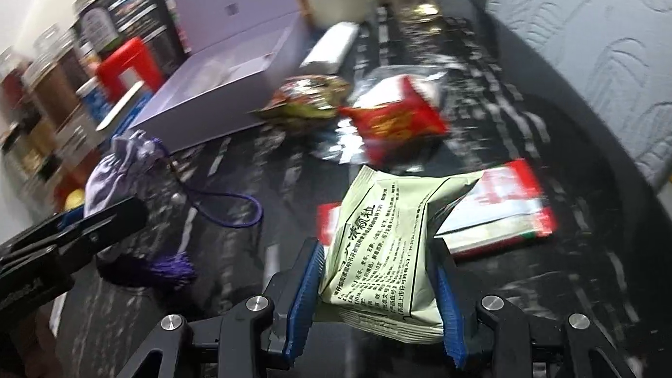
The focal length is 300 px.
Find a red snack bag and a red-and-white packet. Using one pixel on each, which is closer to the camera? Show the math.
Red snack bag: pixel (401, 121), depth ≈ 20.4 cm
Red-and-white packet: pixel (508, 208), depth ≈ 15.9 cm
Compare the depths: 15.9 < 20.4
Closer to the camera: red-and-white packet
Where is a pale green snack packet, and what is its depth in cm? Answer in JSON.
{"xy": [381, 257], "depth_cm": 10.3}
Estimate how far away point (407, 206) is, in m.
0.116
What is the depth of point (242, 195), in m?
0.233
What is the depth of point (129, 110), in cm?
29.8
